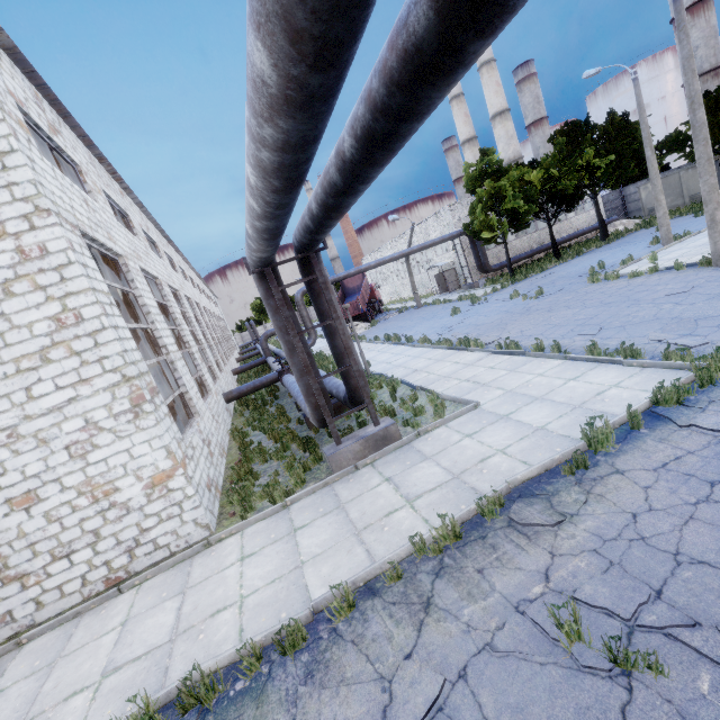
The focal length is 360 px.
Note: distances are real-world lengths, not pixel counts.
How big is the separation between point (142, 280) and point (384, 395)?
8633mm

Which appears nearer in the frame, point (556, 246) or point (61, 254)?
point (61, 254)

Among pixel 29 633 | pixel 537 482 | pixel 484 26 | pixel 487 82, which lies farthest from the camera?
pixel 487 82

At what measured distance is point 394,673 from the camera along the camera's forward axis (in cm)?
367

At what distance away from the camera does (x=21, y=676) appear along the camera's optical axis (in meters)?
5.62

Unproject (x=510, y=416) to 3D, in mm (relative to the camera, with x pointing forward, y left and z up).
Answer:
(7859, -3279, -1240)

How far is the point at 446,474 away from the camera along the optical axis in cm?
664

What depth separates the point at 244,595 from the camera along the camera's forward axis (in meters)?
5.54

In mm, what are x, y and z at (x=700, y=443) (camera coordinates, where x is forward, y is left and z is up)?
(5121, -4841, -1192)

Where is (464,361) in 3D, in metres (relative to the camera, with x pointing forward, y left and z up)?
(12.84, -3.71, -0.06)

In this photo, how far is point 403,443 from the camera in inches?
330

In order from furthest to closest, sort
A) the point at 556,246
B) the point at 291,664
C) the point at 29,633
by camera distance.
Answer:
the point at 556,246, the point at 29,633, the point at 291,664

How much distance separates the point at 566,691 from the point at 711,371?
6002 millimetres

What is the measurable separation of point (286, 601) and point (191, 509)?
11.4 ft

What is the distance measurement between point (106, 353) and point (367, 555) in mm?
5987

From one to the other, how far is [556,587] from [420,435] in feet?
15.5

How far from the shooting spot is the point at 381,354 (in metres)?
19.4

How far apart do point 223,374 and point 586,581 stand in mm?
21800

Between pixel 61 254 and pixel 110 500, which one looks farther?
pixel 110 500

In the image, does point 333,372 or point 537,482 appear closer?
point 537,482

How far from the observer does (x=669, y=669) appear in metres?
2.92

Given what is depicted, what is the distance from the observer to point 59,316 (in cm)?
660

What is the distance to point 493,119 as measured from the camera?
47844 mm
